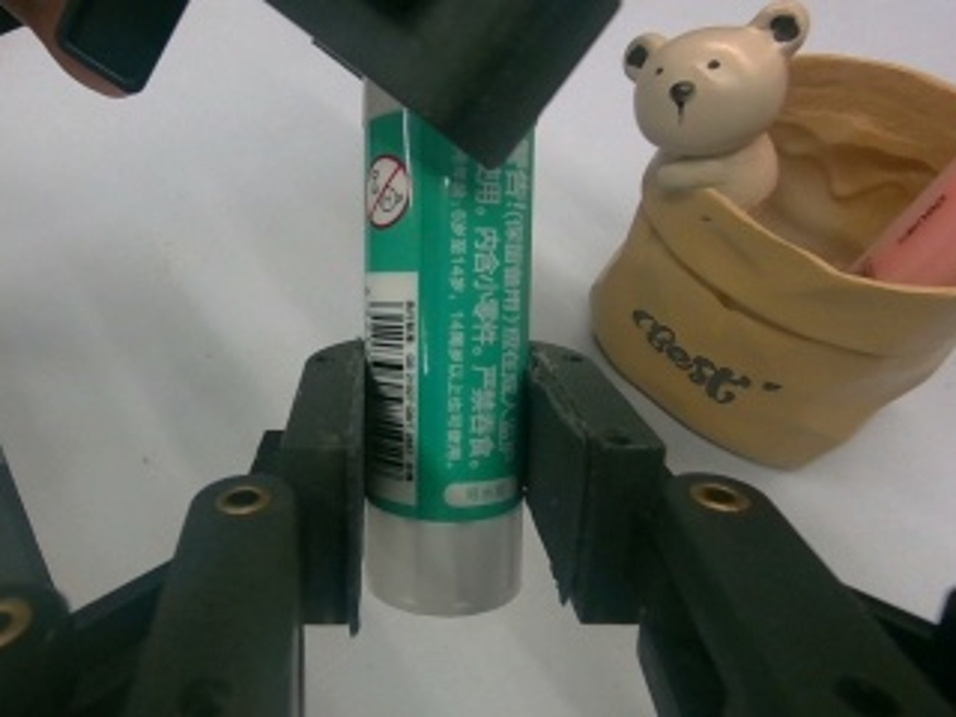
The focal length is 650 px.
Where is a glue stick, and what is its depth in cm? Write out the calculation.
Pixel: (446, 204)
Endpoints: (368, 349), (527, 349)
Span in the image = 527 - 368 = 159 px
Real span ≈ 2.0 cm
Depth = focal length × real span / span in the image = 650 × 2.0 / 159 = 8.2 cm
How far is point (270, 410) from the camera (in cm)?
21.0
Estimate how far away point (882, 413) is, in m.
0.183
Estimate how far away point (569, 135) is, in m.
0.267
